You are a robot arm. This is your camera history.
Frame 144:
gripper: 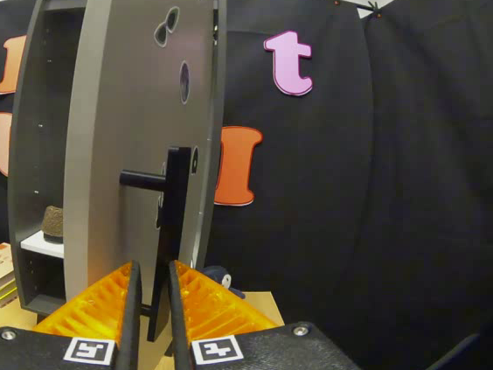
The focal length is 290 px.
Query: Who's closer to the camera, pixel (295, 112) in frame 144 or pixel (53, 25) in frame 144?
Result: pixel (53, 25) in frame 144
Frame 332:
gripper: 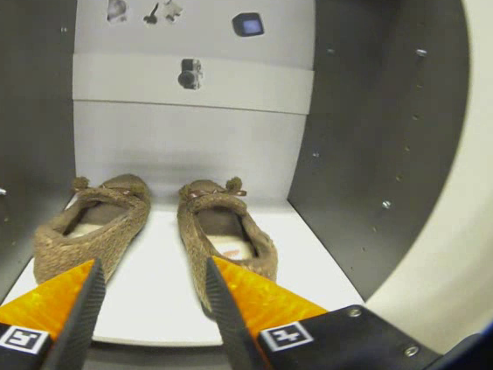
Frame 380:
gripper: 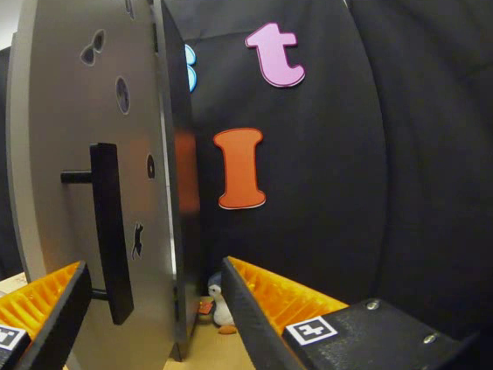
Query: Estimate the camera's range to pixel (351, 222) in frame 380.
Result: 995 millimeters
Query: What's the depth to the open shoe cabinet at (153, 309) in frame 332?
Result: 219 millimeters
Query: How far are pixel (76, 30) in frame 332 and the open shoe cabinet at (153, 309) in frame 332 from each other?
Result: 384 millimeters
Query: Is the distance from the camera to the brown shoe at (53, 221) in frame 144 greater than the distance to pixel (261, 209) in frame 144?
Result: no
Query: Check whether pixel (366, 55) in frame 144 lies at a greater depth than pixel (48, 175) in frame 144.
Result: yes
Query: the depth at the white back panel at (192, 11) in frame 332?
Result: 305 millimeters
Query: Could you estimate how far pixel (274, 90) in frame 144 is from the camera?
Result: 973 millimeters
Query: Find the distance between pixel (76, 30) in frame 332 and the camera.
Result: 268 millimeters
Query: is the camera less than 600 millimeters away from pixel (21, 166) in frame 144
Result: yes
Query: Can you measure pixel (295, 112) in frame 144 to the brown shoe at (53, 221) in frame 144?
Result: 855 millimeters
